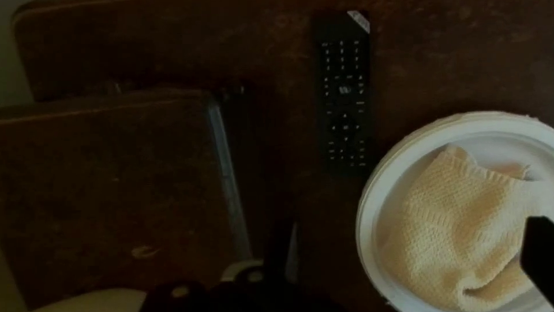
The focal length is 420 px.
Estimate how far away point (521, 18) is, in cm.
40.9
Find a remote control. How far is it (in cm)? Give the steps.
Position in the image: (341, 28)
Edges: (341, 12), (345, 171)
Size in pixels = √((345 - 341)² + (171 - 12)²) = 159 px
Actual size ≈ 15.7 cm
Distance = focal length × actual size / size in pixels = 420 × 15.7 / 159 = 41.5 cm
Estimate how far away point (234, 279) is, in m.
0.114
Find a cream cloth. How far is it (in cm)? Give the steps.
Position in the image: (452, 248)
Edges: (445, 309), (486, 168)
Size in pixels = √((486 - 445)² + (309 - 168)²) = 147 px
Actual size ≈ 14.4 cm
Distance = focal length × actual size / size in pixels = 420 × 14.4 / 147 = 41.1 cm
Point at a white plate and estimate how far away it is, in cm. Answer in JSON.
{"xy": [505, 139], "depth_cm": 42.3}
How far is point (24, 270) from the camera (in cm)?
40.7
